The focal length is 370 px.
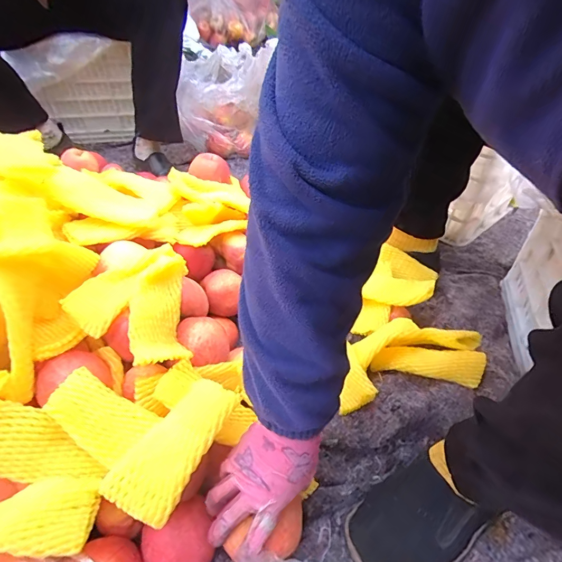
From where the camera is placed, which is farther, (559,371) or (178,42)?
(178,42)

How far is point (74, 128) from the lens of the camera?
1.105m

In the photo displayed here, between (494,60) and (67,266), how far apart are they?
0.445 m

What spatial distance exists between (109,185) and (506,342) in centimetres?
69.2

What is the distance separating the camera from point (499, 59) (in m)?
0.171

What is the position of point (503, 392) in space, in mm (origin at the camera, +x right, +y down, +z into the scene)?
(299, 150, 500)

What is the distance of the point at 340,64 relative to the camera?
202mm

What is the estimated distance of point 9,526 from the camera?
0.302 meters

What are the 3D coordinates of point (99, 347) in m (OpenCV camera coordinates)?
(-0.230, 0.085, 0.473)

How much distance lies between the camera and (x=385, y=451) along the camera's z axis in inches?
19.50

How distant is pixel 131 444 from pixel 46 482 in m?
0.076

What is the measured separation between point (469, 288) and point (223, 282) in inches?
18.51

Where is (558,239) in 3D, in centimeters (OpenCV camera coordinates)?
(41.9, -6.4, 56.4)

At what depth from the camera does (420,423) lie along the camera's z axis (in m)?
0.500

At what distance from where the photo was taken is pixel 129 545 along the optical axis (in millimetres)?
383

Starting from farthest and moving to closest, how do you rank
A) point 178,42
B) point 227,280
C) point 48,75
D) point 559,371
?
1. point 48,75
2. point 178,42
3. point 227,280
4. point 559,371

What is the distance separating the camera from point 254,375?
324mm

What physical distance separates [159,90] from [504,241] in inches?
33.60

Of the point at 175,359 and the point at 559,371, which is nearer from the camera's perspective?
the point at 559,371

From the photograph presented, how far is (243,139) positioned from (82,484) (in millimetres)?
921

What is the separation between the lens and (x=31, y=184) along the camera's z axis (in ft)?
1.491

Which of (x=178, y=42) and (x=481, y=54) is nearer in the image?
(x=481, y=54)

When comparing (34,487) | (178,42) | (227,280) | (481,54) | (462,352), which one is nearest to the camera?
(481,54)
